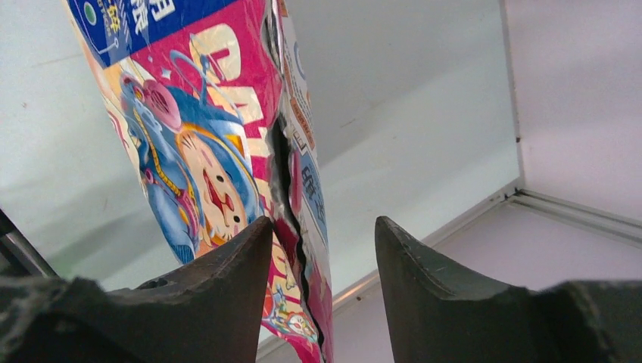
> Is it the surface at (386, 122) or the surface at (303, 67) that's farther from the camera?
the surface at (386, 122)
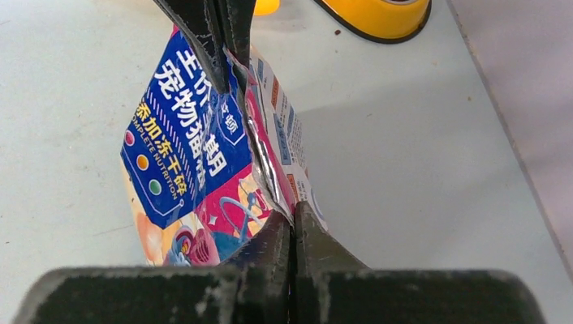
> Is it the surface at (243, 21) or the surface at (333, 223) that's farther from the camera?
the surface at (333, 223)
